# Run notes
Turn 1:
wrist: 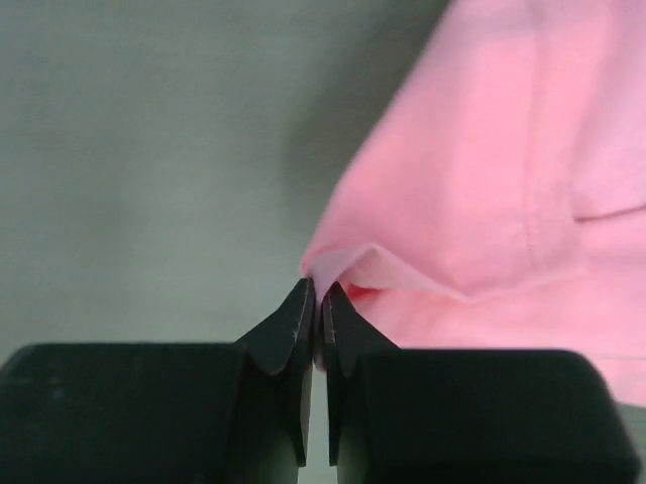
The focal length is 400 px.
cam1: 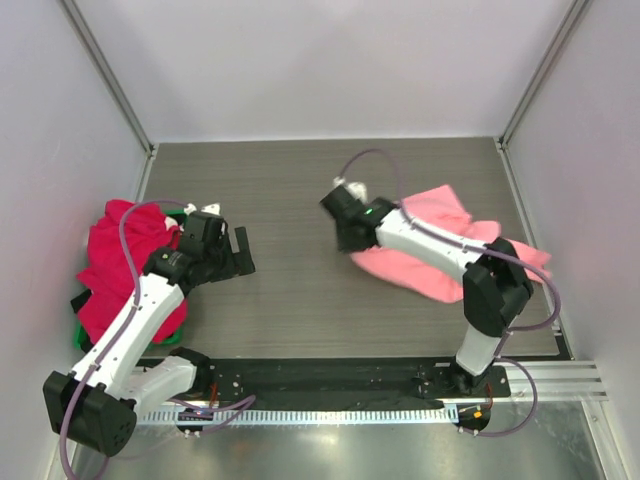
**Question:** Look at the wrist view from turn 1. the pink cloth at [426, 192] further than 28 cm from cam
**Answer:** no

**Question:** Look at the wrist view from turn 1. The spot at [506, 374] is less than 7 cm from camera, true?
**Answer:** yes

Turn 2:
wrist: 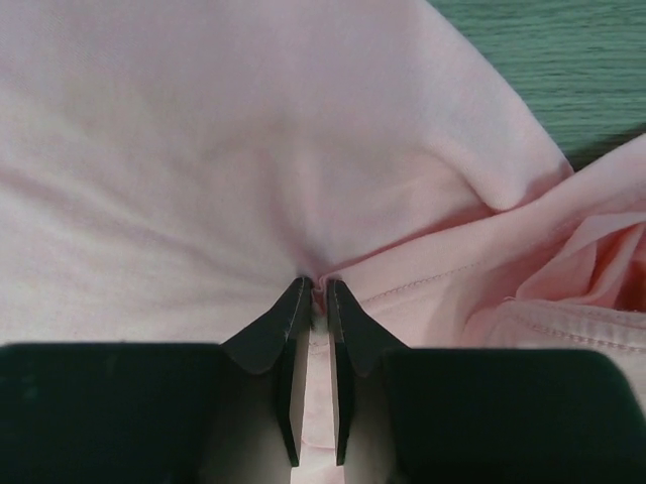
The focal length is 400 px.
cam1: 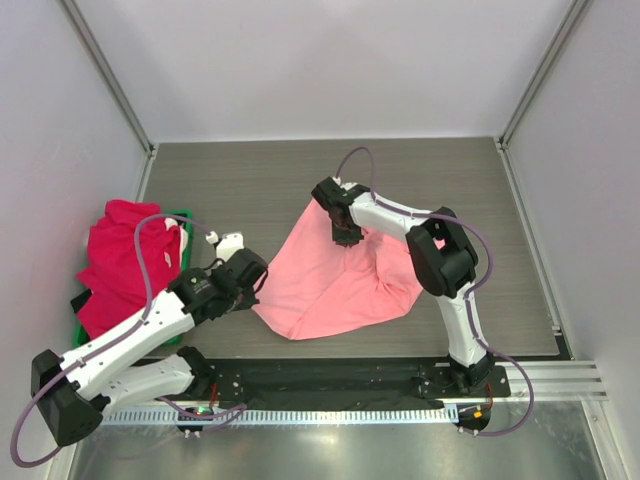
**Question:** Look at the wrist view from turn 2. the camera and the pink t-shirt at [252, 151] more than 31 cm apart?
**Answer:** no

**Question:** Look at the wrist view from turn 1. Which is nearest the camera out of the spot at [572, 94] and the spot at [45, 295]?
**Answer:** the spot at [572, 94]

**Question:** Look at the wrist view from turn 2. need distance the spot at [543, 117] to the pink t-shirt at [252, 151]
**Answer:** 9.6 cm

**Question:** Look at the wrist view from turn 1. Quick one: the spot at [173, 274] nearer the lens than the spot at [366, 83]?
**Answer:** no

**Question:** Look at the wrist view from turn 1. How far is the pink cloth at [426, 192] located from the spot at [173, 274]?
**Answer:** 16.3 cm

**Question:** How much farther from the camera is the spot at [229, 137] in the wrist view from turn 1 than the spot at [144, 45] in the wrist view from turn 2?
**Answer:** 11.0 cm

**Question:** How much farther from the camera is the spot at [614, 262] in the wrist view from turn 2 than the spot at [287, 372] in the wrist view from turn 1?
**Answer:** 5.5 cm

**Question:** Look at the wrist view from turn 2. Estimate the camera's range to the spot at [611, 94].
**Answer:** 12.9 cm

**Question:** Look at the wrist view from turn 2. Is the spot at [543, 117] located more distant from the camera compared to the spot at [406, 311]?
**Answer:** no

